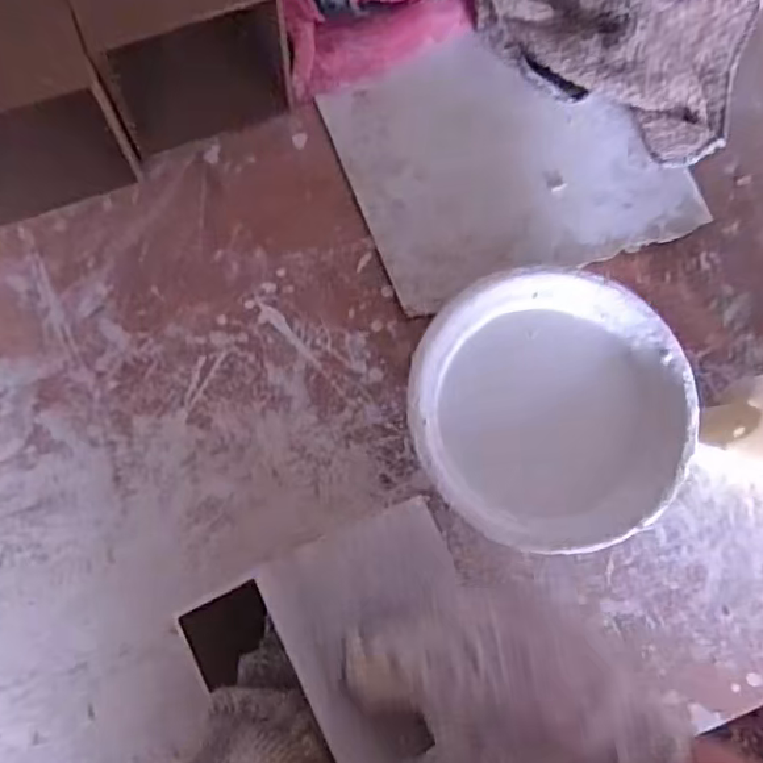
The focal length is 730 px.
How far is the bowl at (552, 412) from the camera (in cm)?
46.4
